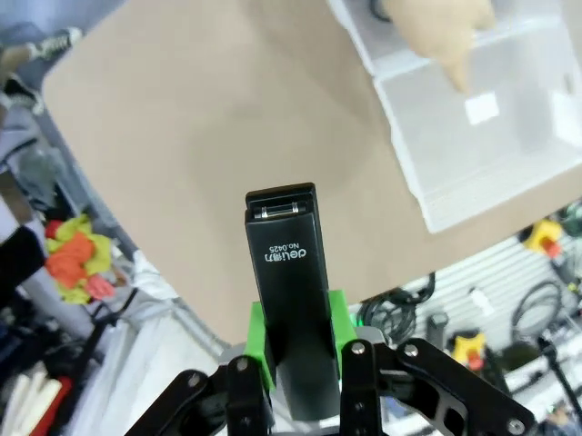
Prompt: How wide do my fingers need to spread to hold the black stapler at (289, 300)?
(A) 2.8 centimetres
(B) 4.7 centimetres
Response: A

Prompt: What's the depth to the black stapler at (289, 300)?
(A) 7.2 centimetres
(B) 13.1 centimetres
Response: B

